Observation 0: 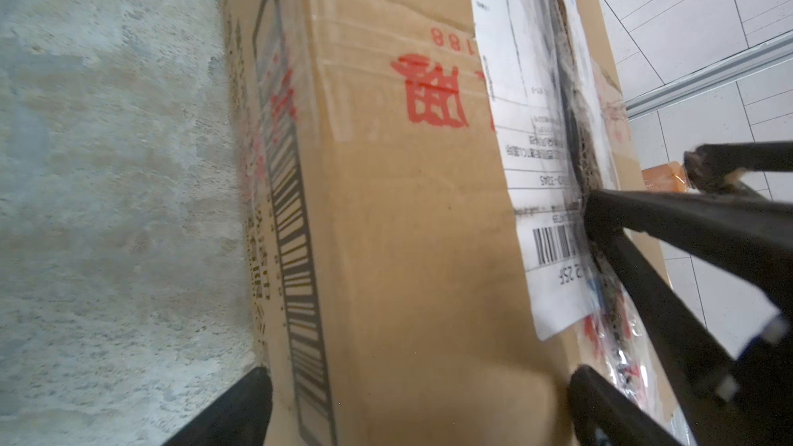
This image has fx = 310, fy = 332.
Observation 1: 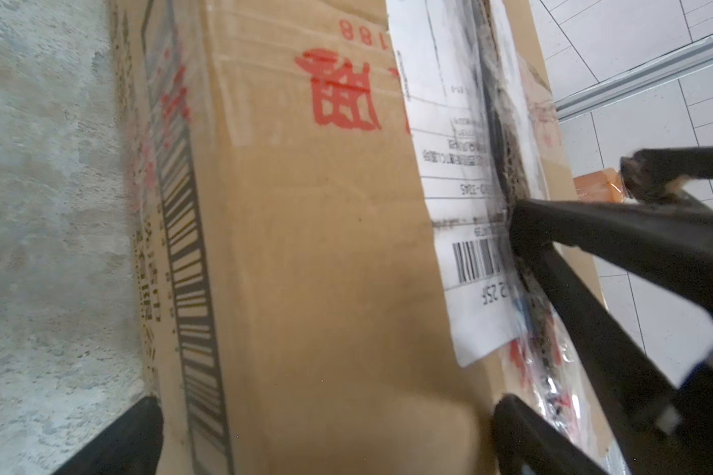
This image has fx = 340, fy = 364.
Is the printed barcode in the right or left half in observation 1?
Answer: right
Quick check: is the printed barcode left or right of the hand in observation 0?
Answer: right
